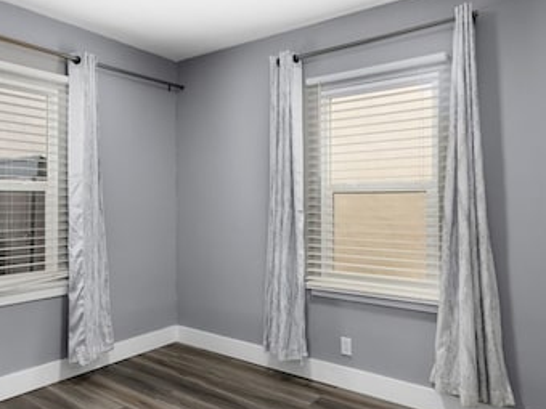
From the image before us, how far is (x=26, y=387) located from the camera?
9.50 ft

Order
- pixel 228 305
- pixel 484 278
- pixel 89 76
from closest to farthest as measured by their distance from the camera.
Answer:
pixel 484 278
pixel 89 76
pixel 228 305

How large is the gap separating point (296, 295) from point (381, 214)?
823 mm

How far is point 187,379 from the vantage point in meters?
3.30

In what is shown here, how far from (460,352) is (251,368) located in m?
1.56

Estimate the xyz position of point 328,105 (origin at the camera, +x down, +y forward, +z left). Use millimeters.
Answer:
(-721, 3442, -378)

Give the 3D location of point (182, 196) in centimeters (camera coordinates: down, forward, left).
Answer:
(-7, 414, 84)

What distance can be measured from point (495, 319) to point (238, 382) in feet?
5.53

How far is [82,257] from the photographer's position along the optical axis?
10.4ft

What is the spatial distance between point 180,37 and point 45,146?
4.55 ft

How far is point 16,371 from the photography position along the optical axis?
2.85 metres

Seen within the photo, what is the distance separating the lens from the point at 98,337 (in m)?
3.26

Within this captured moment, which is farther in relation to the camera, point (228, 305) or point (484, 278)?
point (228, 305)

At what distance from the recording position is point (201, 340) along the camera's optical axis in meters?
3.99

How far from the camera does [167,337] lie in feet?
13.3

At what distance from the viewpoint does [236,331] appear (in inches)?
150

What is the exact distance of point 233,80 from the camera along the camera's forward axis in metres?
3.87

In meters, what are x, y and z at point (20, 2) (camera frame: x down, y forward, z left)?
(-1.34, 2.85, 1.68)

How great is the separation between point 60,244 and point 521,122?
9.86ft

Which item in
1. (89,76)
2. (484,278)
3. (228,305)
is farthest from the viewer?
(228,305)

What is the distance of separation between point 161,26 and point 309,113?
129 cm
